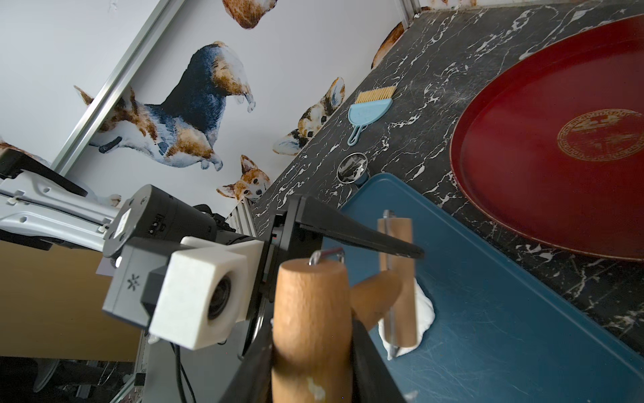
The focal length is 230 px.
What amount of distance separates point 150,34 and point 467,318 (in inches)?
29.43

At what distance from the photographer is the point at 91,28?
474 mm

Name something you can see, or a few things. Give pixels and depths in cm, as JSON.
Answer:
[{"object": "wooden roller", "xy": [310, 296], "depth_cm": 7.8}]

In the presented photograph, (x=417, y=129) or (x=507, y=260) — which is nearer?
(x=507, y=260)

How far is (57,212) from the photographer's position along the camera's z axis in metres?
0.260

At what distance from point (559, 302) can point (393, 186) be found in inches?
9.87

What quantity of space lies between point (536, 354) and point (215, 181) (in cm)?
75.9

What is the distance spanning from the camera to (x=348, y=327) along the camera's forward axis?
0.265ft

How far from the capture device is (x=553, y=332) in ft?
0.732

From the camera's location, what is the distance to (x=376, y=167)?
0.477 meters

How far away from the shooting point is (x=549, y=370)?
214mm

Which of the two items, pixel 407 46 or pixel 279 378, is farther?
pixel 407 46

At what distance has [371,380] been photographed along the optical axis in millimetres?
64

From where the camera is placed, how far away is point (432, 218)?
349mm

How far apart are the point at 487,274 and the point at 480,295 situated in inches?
0.99

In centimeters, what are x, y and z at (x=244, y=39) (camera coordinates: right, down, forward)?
(-17.2, -38.8, 57.0)

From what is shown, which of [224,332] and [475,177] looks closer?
[224,332]

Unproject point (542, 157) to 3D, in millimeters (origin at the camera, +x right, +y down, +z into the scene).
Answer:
(306, -57, 298)
